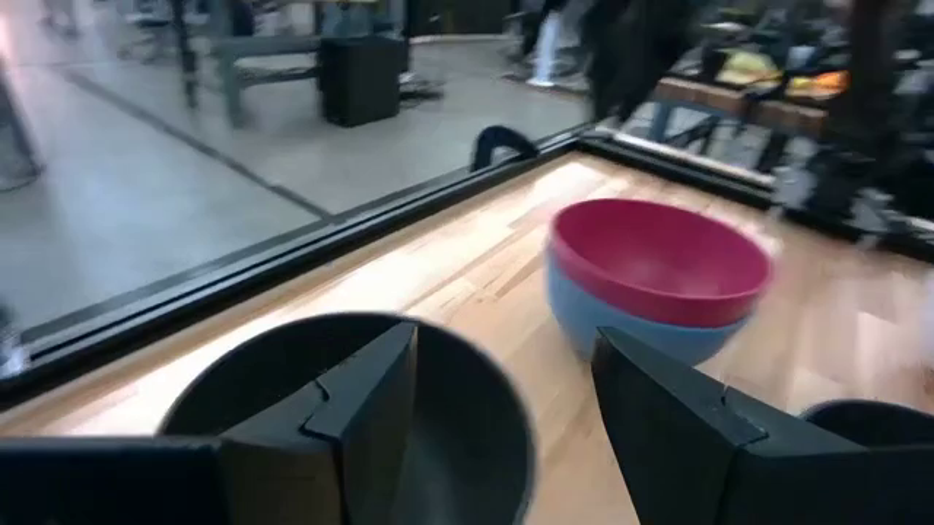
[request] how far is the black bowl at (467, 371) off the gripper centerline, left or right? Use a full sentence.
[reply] The arm's lateral step to align the jaws with the black bowl at (467, 371) is 1.2 cm to the left.
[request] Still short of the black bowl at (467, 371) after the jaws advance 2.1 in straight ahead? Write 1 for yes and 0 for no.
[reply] 1
